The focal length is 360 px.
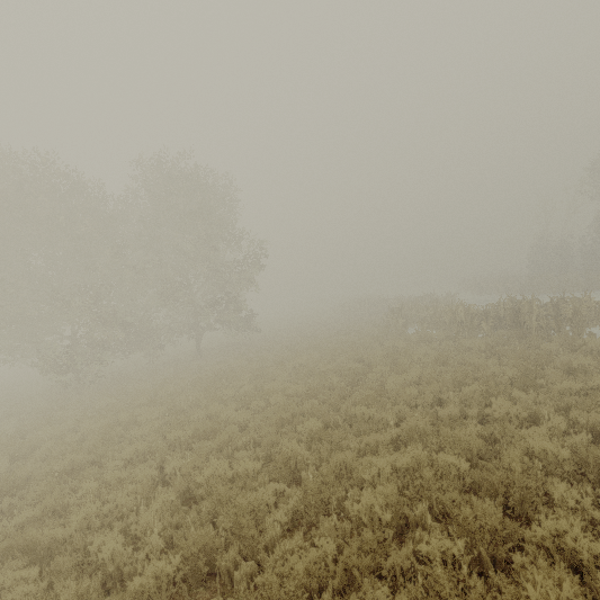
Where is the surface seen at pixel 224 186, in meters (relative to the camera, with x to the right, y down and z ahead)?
(-5.43, -8.28, 26.11)

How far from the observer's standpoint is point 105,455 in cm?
1008

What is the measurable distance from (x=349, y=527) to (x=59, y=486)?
6916 millimetres

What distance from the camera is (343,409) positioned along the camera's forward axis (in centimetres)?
1012

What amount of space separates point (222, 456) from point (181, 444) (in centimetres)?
181

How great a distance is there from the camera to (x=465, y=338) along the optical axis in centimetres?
1693

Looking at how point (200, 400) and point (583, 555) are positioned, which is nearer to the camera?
point (583, 555)

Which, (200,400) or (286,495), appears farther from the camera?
(200,400)

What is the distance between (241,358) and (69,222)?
1241 centimetres

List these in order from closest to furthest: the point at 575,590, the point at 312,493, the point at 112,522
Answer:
the point at 575,590, the point at 312,493, the point at 112,522

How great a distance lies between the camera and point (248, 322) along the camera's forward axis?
27.1 m

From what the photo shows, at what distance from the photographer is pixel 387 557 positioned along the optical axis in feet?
16.1

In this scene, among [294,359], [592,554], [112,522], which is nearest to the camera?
[592,554]

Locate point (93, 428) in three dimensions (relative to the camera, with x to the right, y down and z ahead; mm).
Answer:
(-6874, 4283, 12551)

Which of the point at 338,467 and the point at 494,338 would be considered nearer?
the point at 338,467

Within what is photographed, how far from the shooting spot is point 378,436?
762cm

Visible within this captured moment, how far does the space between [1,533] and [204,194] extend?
19.3 m

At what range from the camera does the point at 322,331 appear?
92.6ft

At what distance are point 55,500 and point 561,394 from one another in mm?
11994

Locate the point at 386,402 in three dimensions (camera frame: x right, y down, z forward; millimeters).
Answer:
(2530, 2956, 10461)

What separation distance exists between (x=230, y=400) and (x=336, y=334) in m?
12.5
